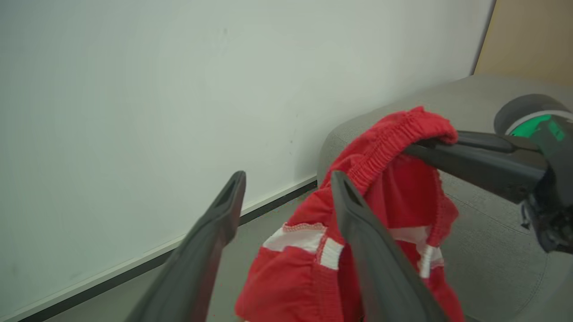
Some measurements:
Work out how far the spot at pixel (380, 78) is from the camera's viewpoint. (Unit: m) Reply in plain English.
The spot at pixel (380, 78) sits 0.828m from the camera.
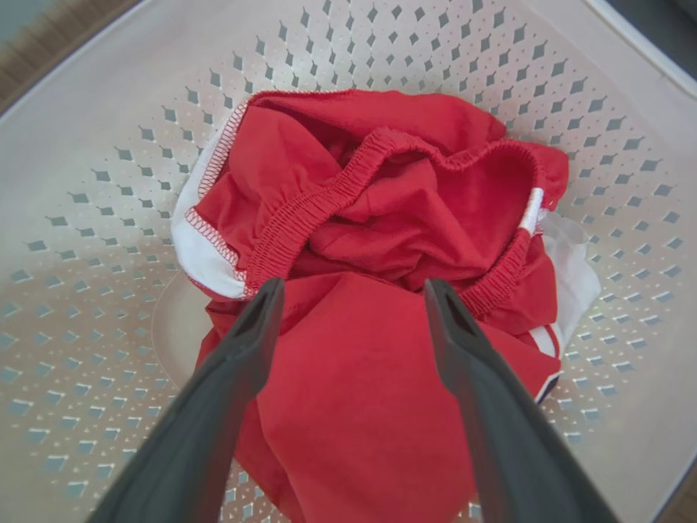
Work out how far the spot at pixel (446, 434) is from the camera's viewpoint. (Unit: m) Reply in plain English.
The spot at pixel (446, 434) sits 0.137m from the camera.
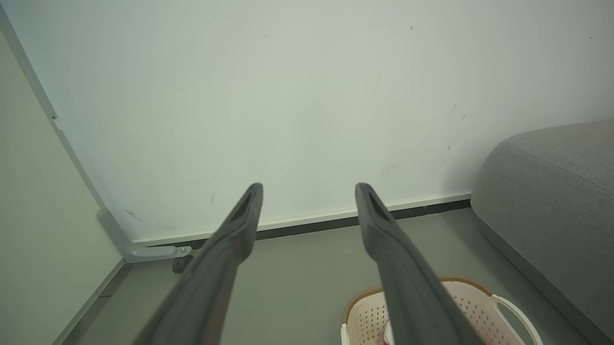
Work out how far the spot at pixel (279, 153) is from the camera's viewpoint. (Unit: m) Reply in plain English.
The spot at pixel (279, 153) sits 0.668m from the camera.
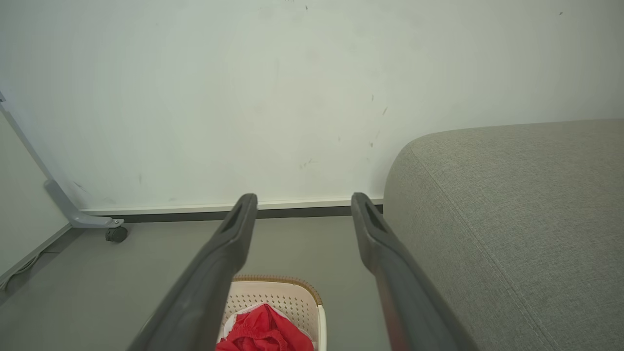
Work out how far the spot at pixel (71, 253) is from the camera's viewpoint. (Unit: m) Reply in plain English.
The spot at pixel (71, 253) sits 0.759m from the camera.
